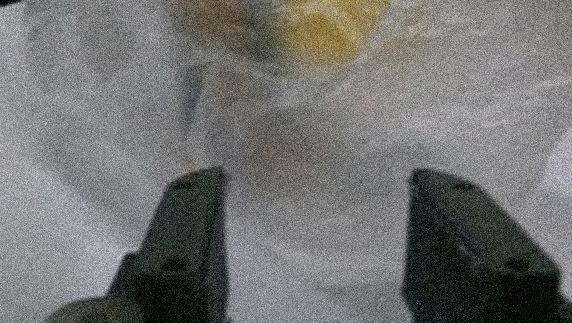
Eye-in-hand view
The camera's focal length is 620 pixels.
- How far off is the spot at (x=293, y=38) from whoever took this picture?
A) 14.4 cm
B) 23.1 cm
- B) 23.1 cm
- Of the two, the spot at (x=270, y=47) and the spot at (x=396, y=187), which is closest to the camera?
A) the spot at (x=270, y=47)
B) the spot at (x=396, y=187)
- B) the spot at (x=396, y=187)
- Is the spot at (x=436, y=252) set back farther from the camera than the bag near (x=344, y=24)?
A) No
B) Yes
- A) No
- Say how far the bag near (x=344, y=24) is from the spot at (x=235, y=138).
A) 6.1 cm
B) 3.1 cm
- A) 6.1 cm
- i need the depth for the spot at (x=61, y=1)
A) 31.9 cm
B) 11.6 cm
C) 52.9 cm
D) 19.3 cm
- A) 31.9 cm
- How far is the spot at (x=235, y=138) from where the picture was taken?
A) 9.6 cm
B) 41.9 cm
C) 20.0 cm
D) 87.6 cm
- C) 20.0 cm
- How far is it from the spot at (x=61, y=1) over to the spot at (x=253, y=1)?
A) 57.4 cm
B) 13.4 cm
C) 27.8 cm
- B) 13.4 cm
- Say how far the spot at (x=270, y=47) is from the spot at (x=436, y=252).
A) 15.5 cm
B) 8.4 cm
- A) 15.5 cm
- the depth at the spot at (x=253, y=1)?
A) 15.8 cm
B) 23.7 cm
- B) 23.7 cm
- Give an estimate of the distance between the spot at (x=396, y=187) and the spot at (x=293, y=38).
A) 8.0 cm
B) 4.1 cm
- A) 8.0 cm
